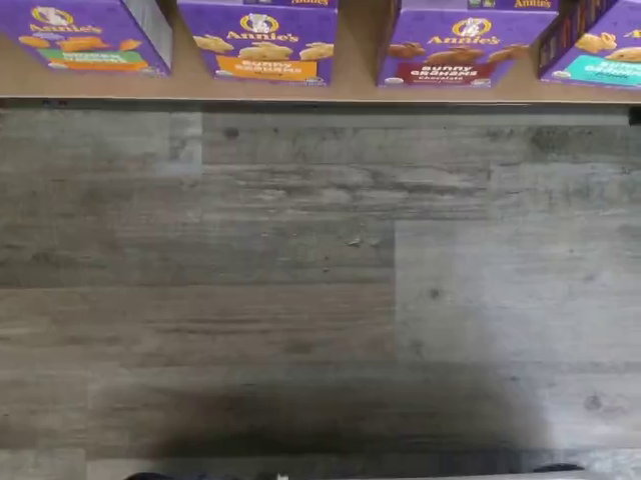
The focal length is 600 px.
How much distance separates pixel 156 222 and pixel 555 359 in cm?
53.8

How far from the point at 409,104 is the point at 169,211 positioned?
339 mm

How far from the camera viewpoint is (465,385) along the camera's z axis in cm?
77.0

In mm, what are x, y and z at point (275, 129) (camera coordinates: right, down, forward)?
(-69, -157, 782)

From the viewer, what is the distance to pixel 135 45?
61.7cm

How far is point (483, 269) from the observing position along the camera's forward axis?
77.9 cm

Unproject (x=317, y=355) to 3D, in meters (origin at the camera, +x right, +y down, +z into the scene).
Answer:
(-0.014, 0.133, 0.766)

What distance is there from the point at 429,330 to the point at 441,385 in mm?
71

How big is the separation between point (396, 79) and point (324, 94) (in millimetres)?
87

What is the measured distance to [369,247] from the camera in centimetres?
77.6

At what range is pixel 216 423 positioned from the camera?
2.484 ft

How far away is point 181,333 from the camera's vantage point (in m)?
0.763

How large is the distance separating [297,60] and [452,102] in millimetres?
205

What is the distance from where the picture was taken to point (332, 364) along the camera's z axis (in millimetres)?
766

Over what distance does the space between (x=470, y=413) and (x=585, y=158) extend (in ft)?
1.189

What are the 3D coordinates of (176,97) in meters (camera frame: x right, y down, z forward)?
(-0.179, -0.180, 0.713)

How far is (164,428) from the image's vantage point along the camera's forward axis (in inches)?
29.72

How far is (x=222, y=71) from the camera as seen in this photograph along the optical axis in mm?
679
